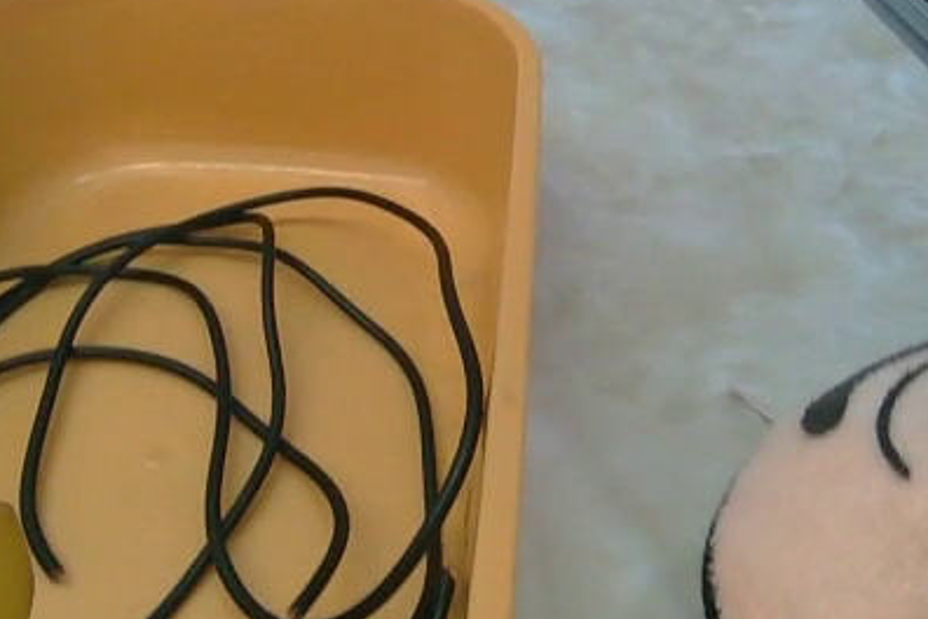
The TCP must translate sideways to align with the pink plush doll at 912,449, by 5.6 centimeters right.
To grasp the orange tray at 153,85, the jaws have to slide left.
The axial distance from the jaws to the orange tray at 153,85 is 18.7 centimeters.
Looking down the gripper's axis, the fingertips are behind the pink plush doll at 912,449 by 2.4 centimeters.
